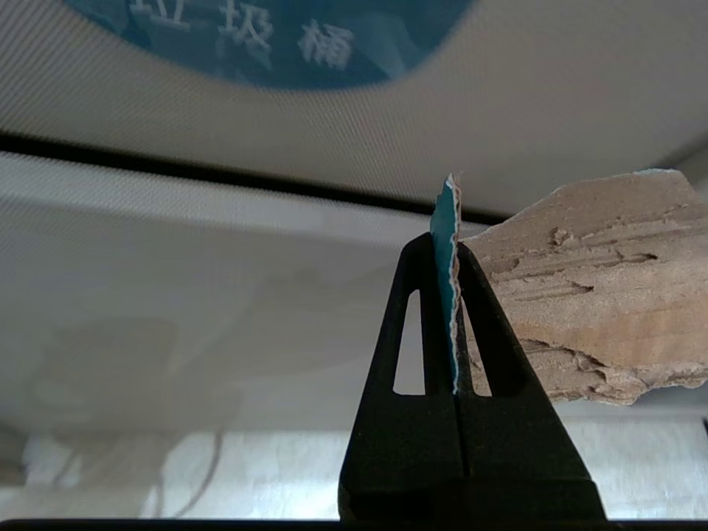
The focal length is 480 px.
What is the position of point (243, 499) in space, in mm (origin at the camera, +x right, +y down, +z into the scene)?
(-143, 306, 638)

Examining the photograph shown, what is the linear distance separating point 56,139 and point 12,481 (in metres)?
0.620

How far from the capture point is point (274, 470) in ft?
2.169

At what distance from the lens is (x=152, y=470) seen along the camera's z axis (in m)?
0.627

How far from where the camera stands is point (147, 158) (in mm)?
154

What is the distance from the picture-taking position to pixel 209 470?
642 millimetres

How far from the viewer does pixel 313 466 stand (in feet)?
2.220

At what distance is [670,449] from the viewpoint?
847mm

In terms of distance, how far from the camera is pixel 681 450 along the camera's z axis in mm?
850

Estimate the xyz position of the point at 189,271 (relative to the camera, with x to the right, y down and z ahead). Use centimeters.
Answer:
(-6.4, 0.2, 19.3)

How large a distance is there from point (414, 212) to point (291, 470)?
1.874 ft

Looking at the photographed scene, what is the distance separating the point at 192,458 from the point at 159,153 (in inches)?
23.14

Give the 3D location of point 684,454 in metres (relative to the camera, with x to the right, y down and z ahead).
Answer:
(0.622, 0.357, 0.848)

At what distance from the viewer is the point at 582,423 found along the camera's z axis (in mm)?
827

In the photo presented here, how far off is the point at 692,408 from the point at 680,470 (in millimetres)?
126

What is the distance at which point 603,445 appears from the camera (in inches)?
32.10
